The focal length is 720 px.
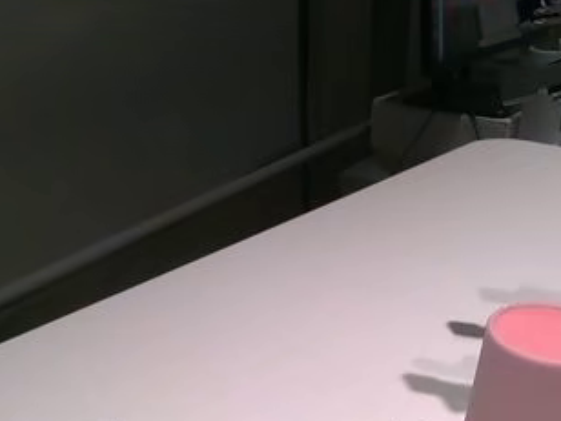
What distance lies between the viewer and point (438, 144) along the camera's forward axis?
1.299 m

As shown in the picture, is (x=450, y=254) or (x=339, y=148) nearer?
(x=450, y=254)

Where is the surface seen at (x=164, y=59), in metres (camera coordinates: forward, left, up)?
(1.171, 0.190, 0.245)

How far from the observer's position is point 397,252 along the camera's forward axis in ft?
1.942

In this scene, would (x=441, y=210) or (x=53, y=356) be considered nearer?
(x=53, y=356)

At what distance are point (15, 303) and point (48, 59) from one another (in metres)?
0.361

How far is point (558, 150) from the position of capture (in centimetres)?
85.7

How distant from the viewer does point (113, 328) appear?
471 mm

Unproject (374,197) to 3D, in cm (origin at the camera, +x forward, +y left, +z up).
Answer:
(71.8, -9.1, 1.1)

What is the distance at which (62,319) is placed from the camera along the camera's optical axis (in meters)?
0.481

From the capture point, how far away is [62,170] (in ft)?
3.399

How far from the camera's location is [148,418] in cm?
38.1

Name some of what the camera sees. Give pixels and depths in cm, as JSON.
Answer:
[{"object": "cup", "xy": [530, 418], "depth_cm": 29.3}]

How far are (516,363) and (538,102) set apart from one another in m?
0.984

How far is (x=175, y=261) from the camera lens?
4.220 feet

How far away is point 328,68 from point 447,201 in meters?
0.910

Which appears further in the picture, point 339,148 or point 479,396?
point 339,148

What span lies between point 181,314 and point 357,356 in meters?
0.128
